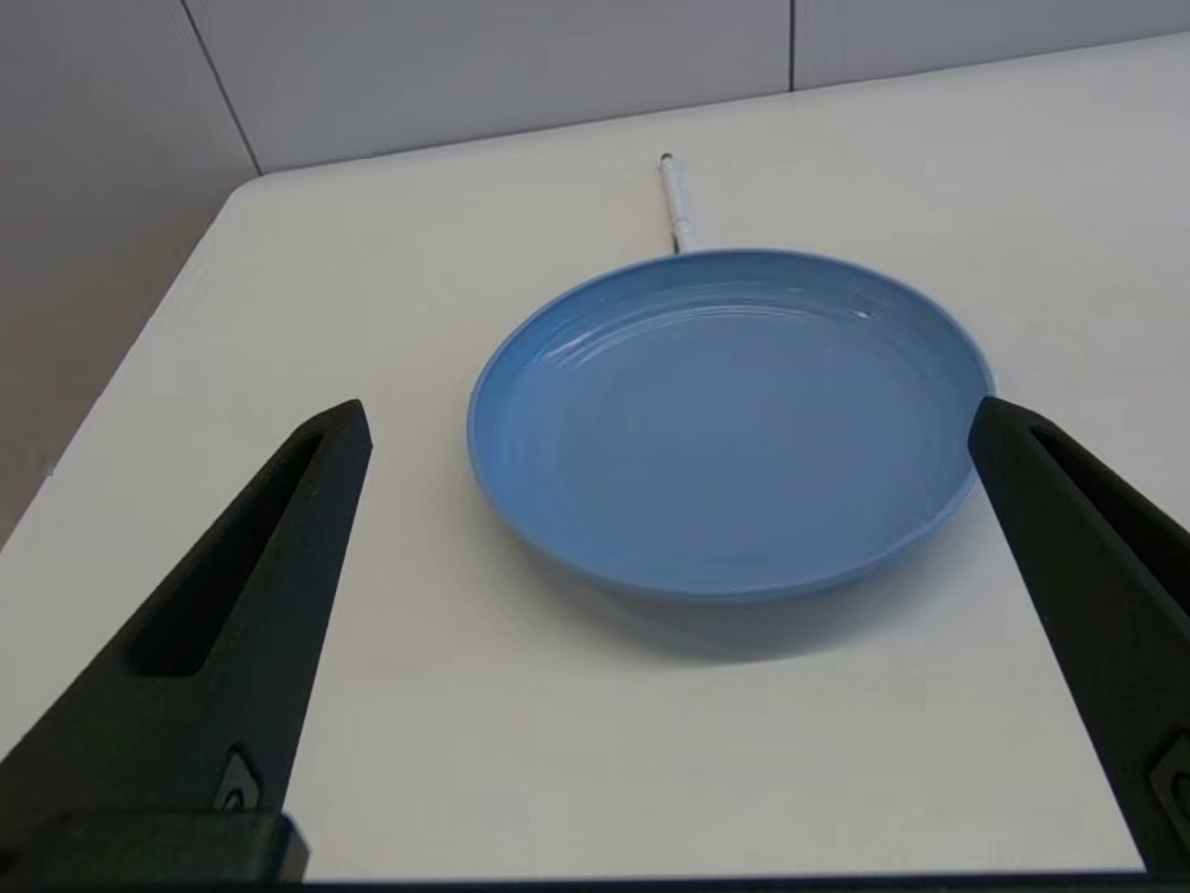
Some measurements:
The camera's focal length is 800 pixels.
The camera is 228 mm above the table.
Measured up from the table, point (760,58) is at 25 mm.
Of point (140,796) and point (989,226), point (140,796) is higher.
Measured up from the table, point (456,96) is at 34 mm.
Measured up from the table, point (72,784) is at 173 mm.
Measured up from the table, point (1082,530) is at 151 mm.
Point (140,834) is 173 mm above the table.
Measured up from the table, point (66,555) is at 0 mm.
